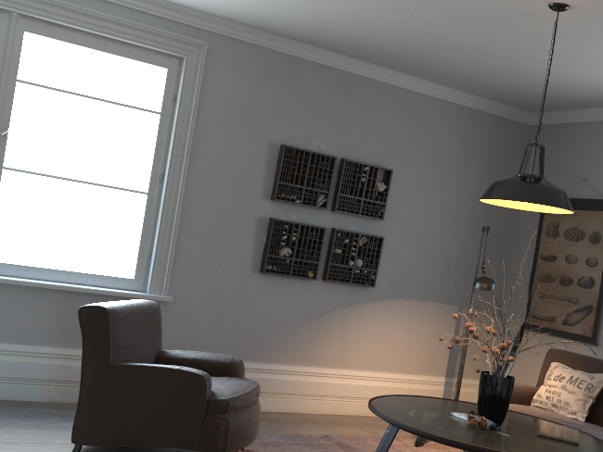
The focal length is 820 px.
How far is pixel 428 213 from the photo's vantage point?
22.4 ft

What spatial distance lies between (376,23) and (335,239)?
1763mm

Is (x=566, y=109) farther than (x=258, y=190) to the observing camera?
Yes

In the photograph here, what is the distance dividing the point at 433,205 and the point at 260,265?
1.67 meters

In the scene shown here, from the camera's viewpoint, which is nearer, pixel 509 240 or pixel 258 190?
pixel 258 190

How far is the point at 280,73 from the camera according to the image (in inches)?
239

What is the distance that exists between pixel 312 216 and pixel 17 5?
8.34 feet

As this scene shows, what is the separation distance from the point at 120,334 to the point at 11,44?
207 centimetres

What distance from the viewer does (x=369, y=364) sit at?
663 centimetres

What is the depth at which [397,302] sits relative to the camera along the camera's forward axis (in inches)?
265

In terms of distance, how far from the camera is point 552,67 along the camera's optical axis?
5.65 metres

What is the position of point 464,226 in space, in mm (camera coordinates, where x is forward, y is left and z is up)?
(7045, -1385, -5)

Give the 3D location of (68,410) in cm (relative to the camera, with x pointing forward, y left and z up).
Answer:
(515, 148, -117)

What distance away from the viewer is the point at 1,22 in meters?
5.10

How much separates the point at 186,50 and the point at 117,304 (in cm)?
205

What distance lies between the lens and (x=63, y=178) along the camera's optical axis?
17.5ft

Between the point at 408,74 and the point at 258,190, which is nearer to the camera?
the point at 258,190

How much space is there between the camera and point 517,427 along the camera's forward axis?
4.43 m

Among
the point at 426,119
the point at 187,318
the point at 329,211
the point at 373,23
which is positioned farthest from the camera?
the point at 426,119

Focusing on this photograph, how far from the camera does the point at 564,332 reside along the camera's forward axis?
6.64m

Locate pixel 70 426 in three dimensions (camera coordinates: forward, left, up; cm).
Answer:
(478, 136, -118)

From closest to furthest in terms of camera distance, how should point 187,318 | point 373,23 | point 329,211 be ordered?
1. point 373,23
2. point 187,318
3. point 329,211

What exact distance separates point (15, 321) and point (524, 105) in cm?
442
